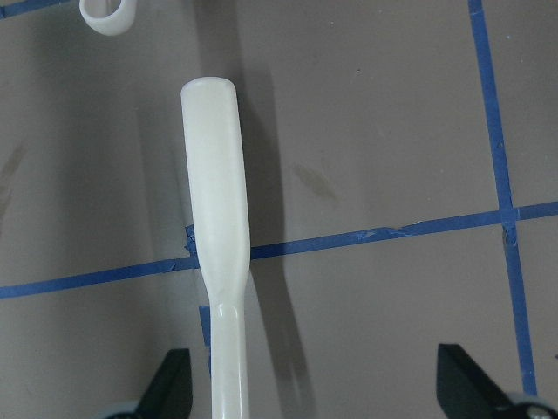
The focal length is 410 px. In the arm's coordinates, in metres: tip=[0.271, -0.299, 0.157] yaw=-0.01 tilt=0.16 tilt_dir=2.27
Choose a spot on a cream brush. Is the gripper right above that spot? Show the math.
Cream brush: at (213, 201)
Spot straight below the gripper: (319, 288)
Offset right in the picture ~ -0.068 m
Offset up in the picture ~ 0.066 m
Picture right, in the arm's axes = (cos(yaw), sin(yaw)) = (cos(-0.01), sin(-0.01)) = (1.000, -0.010)
Picture up, in the arm's axes = (-sin(yaw), cos(yaw)) = (0.010, 1.000)
Move = offset right * picture right + offset up * picture up = -0.068 * (1.000, -0.010) + 0.066 * (0.010, 1.000) = (-0.067, 0.067) m
New position = tip + move = (0.271, -0.299) + (-0.067, 0.067) = (0.204, -0.232) m
Length of the move = sqrt((-0.067)**2 + 0.067**2) = 0.095 m
Lined up (within 0.02 m)? 0.095 >= 0.02, so no
